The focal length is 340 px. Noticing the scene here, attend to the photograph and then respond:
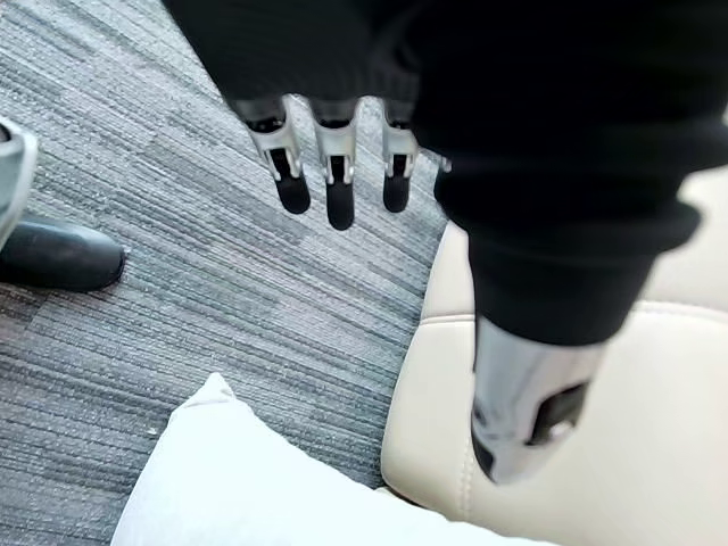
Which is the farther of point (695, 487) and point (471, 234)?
point (695, 487)

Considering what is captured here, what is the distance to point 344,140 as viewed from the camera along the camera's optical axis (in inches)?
6.00

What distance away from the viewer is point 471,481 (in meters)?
0.288

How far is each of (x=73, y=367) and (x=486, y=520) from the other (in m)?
0.400

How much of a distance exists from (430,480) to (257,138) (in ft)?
1.104

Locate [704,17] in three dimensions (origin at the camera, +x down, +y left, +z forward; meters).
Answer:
(-0.029, -0.036, 0.036)

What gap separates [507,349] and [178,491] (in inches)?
11.29

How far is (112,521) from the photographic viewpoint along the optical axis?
330 mm

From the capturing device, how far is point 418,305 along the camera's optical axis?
56.0 cm

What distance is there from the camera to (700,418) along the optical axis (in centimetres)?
20.4

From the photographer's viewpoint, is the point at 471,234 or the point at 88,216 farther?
the point at 88,216

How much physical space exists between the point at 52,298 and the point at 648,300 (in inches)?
20.47

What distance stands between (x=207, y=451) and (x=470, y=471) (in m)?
0.218

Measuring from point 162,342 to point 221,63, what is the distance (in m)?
0.380

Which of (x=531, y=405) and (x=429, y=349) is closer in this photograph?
(x=531, y=405)

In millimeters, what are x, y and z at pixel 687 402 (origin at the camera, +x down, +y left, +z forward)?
(74, -194, 209)

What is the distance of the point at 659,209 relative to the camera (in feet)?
0.161

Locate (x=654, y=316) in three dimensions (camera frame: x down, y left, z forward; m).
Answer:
(0.024, -0.196, 0.237)

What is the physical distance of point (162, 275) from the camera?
38.7cm

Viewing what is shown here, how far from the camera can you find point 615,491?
0.209 meters

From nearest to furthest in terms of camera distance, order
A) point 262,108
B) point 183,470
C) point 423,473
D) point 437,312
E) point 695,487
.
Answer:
point 262,108 < point 695,487 < point 183,470 < point 423,473 < point 437,312

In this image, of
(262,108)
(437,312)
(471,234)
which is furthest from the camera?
(437,312)

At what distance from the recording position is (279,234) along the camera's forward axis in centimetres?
46.2
